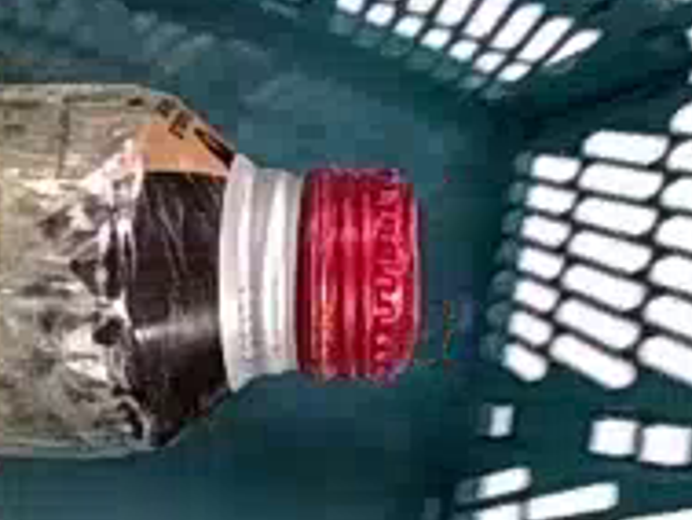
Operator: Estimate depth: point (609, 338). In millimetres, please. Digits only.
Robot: 302
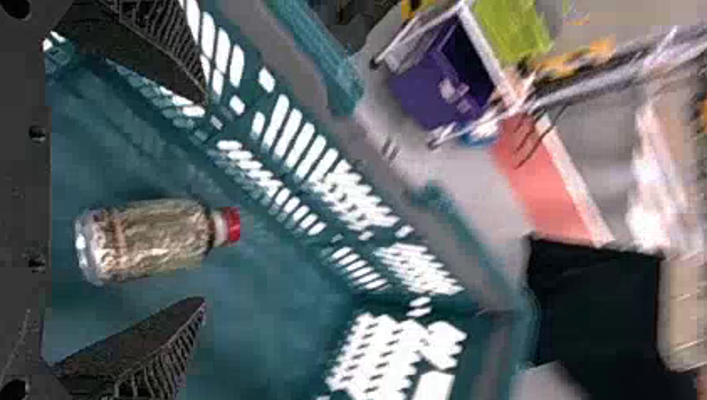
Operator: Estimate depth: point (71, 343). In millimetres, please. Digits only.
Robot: 313
